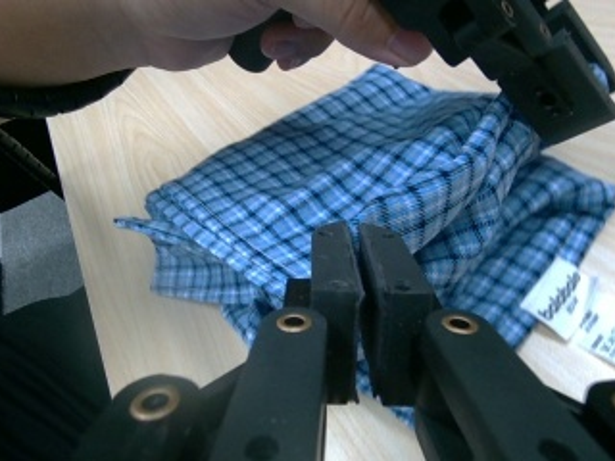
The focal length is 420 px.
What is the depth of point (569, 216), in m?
0.18
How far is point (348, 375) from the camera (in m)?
0.08
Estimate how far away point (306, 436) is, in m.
0.05
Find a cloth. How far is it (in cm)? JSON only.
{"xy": [400, 156], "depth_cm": 18.1}
